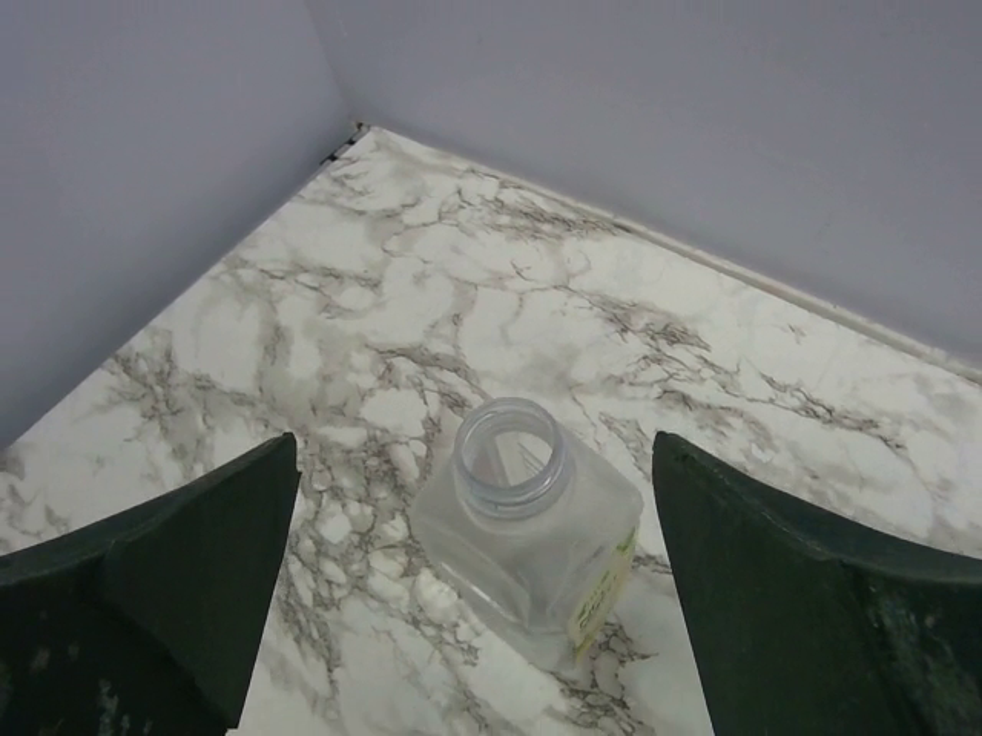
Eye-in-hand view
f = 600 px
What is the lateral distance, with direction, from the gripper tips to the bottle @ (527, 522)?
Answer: right 0.017 m
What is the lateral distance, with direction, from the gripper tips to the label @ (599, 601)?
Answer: right 0.050 m
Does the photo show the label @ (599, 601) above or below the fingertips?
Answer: below
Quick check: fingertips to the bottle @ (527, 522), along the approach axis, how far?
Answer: about 0.012 m
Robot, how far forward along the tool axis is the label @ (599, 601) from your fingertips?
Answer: about 0.010 m
